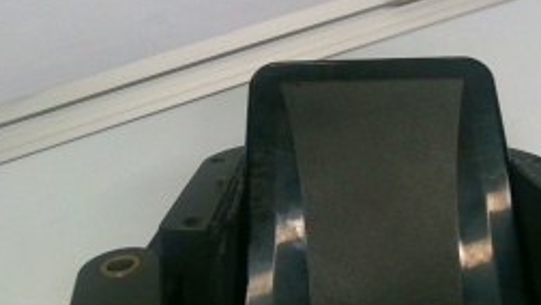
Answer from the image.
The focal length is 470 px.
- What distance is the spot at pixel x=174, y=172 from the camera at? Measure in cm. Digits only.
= 12.4
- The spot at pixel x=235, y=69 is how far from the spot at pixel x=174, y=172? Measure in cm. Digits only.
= 3.3
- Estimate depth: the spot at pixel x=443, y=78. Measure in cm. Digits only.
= 8.8
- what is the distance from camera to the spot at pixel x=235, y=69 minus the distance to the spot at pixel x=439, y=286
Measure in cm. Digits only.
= 6.1
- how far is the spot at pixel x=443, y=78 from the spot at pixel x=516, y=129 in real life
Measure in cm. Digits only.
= 4.5
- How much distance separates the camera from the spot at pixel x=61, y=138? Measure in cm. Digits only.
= 13.1
